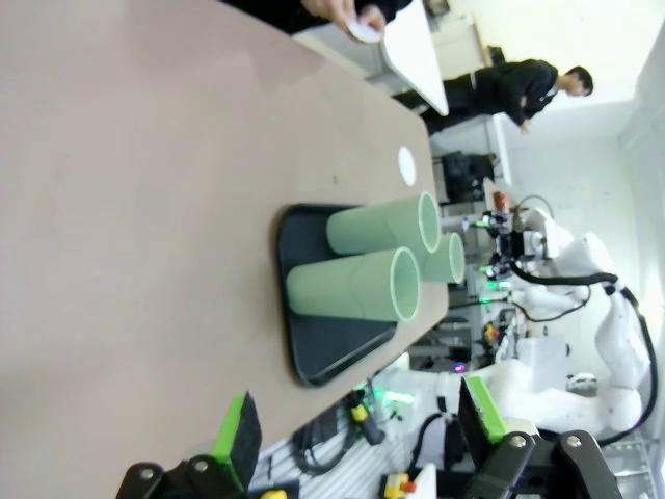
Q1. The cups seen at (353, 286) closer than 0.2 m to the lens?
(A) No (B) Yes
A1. (A)

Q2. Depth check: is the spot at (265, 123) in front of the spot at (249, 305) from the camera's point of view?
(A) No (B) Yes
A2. (A)

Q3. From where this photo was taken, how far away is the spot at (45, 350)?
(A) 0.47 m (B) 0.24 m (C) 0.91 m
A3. (B)

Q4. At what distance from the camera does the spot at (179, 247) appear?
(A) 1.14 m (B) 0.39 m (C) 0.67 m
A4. (B)

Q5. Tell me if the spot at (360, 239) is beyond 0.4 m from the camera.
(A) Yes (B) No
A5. (A)

